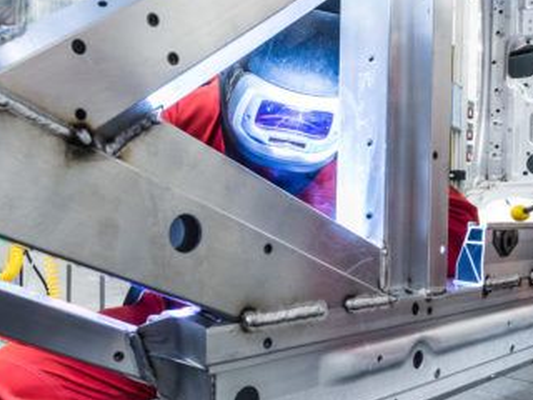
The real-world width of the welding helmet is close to 25.9 cm.
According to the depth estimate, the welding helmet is 101.4 cm from the camera.
